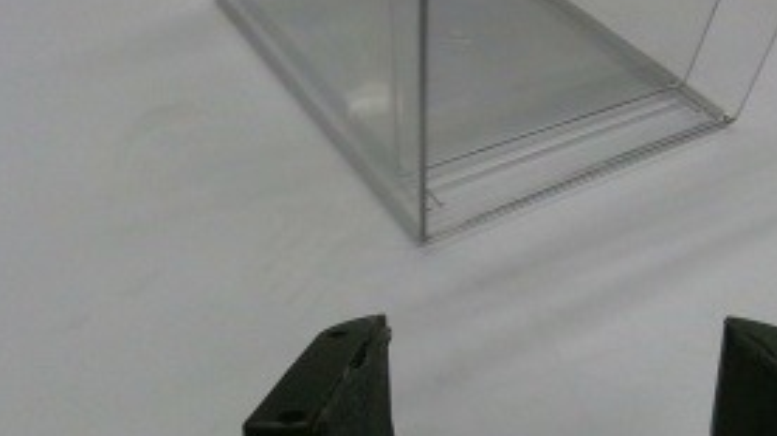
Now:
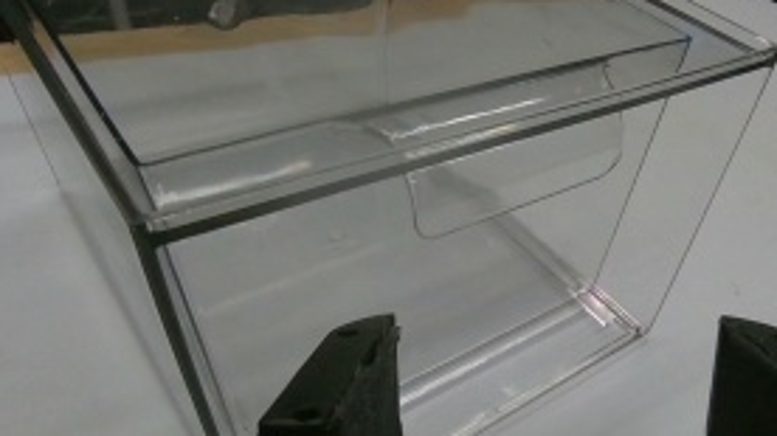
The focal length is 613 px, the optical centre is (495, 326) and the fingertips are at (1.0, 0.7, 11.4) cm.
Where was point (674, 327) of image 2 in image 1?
[759, 120]
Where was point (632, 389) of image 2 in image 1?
[719, 160]
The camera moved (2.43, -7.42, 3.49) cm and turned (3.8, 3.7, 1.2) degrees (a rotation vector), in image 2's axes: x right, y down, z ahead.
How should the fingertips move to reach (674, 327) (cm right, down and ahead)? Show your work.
Match in image 1: (759, 120)
Lens distortion: small
Without the rotation = (759, 120) rotated by (-3.8, -3.7, -1.2) degrees = (705, 164)
Shift in y = 164 − 327 = -163 px
Pixels from centre = 164 − 326 = -162 px
Depth = (focal length × move down − pixels from centre × move ahead) ÷ shift = (613 × (-7.42) − (-162) × 3.49) ÷ (-163) = (-4548.46 − (-565.38)) ÷ (-163) = -3983.08 ÷ (-163) = 24.4 cm
Right of the camera = (x − centre x) × depth ÷ focal length = (674 − 495) × 24.4 ÷ 613 = 7.1 cm
Down from the camera = (y − centre y) × depth ÷ focal length = (327 − 326) × 24.4 ÷ 613 = 0.0 cm
Offset = (right, down, depth) − fingertips = (7.1, 0.0, 24.4) − (1.0, 0.7, 11.4) = (6.1, -0.7, 13.0) cm
Would the fingertips close on that exact spot? no
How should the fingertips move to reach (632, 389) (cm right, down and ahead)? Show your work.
Match in image 1: (719, 160)
Lens distortion: small
Without the rotation = (719, 160) rotated by (-3.8, -3.7, -1.2) degrees = (669, 202)
Shift in y = 202 − 389 = -187 px
Pixels from centre = 202 − 326 = -124 px
Depth = (focal length × move down − pixels from centre × move ahead) ÷ shift = (613 × (-7.42) − (-124) × 3.49) ÷ (-187) = (-4548.46 − (-432.76)) ÷ (-187) = -4115.7 ÷ (-187) = 22.0 cm
Right of the camera = (x − centre x) × depth ÷ focal length = (632 − 495) × 22.0 ÷ 613 = 4.9 cm
Down from the camera = (y − centre y) × depth ÷ focal length = (389 − 326) × 22.0 ÷ 613 = 2.3 cm
Offset = (right, down, depth) − fingertips = (4.9, 2.3, 22.0) − (1.0, 0.7, 11.4) = (3.9, 1.6, 10.6) cm
Would the fingertips close on that exact spot? no
